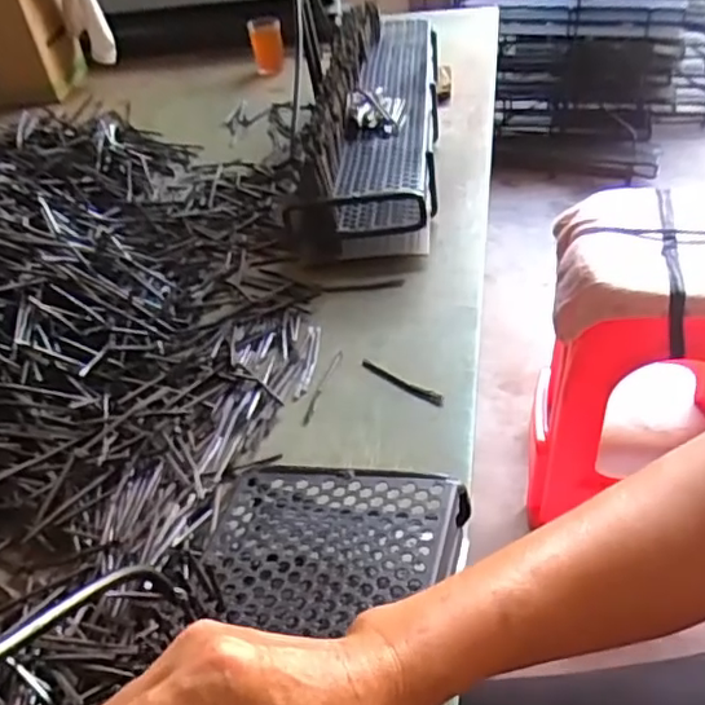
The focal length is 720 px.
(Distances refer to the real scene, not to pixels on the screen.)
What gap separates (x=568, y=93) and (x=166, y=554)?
2.43 m

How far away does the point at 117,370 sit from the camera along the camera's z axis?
2.296 feet

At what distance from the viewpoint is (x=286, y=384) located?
2.178 feet

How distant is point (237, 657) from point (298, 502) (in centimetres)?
21.7

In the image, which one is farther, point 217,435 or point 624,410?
point 624,410

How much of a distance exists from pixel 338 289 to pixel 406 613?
54.1 centimetres

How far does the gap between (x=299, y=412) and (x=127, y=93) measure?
96.8 centimetres

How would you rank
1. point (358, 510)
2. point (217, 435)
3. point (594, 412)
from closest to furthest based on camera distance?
1. point (358, 510)
2. point (217, 435)
3. point (594, 412)

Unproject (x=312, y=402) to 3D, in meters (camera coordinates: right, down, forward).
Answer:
(-0.033, 0.048, 0.644)

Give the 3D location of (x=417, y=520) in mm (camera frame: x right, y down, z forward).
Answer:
(38, 99, 408)

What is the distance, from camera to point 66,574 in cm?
50.5

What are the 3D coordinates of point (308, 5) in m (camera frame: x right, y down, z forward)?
(-0.049, -0.422, 0.977)

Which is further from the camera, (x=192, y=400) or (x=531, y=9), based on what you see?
(x=531, y=9)

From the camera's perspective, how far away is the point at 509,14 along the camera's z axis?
2.36 meters

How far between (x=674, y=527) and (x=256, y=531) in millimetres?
243

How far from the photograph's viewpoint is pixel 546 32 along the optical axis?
7.824 ft

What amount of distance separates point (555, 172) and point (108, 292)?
1.96 m

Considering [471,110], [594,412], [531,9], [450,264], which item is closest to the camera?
[450,264]

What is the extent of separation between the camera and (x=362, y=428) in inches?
23.86

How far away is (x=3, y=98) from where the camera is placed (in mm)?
1456

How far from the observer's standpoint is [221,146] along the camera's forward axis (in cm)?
117.3

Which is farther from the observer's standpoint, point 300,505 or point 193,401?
point 193,401

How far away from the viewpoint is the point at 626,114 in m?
2.56
